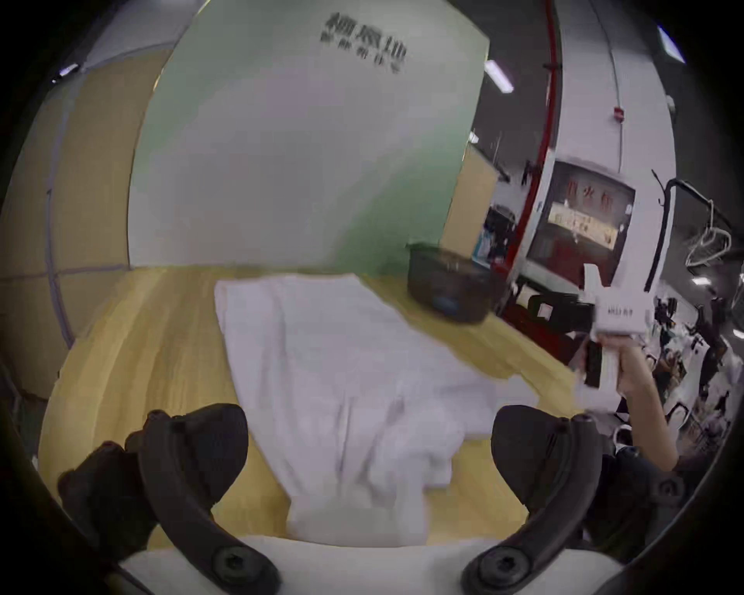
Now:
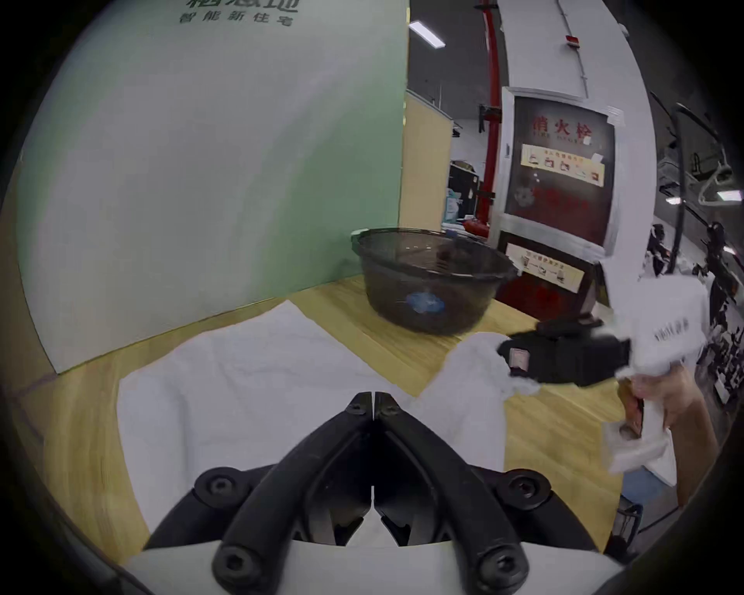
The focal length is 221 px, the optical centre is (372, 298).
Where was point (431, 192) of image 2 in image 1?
[469, 227]
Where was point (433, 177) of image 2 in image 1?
[473, 215]
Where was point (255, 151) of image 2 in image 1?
[358, 169]
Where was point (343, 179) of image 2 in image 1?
[408, 204]
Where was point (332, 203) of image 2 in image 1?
[397, 218]
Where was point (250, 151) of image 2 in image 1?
[355, 167]
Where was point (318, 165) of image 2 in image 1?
[395, 189]
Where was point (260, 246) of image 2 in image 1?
[344, 233]
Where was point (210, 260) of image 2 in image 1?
[309, 231]
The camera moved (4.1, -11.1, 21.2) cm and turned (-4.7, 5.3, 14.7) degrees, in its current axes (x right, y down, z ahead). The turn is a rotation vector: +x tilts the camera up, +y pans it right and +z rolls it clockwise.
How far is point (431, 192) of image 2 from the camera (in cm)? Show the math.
Match in image 1: (469, 227)
Lens distortion: too large to triangulate
Estimated depth: about 85.0 cm
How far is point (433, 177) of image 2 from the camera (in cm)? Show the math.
Match in image 1: (473, 215)
Lens distortion: too large to triangulate
Estimated depth: about 81.8 cm
